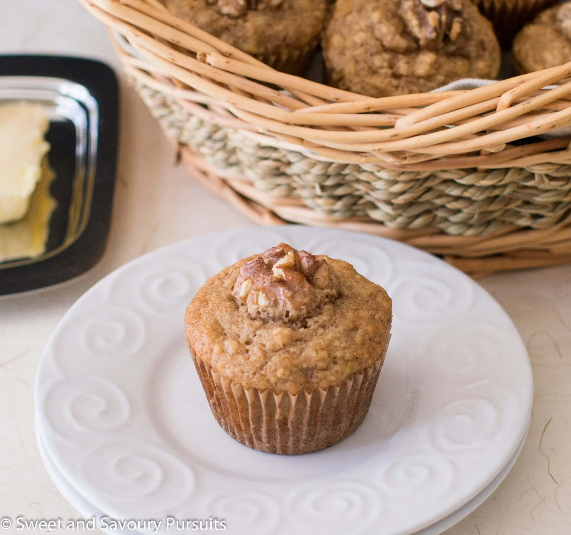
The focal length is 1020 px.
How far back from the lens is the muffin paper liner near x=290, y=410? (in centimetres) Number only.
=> 36.4
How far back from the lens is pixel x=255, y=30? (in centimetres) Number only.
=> 45.6
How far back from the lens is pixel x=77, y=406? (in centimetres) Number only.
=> 37.9
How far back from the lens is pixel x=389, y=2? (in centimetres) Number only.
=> 44.7
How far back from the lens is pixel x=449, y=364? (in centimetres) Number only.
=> 40.1
